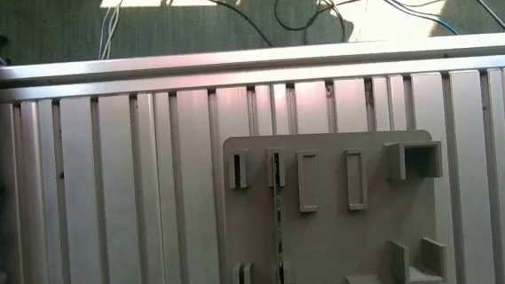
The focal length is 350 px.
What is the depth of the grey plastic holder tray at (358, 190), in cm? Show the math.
True size ≈ 21.2 cm
Edge pixels: (221, 247), (435, 239)
Size in the image = sqrt((435 - 221)^2 + (247 - 239)^2) = 214 px
Depth = focal length * true size / size in the image = 350 * 21.2 / 214 = 34.7 cm
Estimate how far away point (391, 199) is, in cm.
34.6
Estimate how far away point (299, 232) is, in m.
0.346
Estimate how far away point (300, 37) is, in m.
1.198
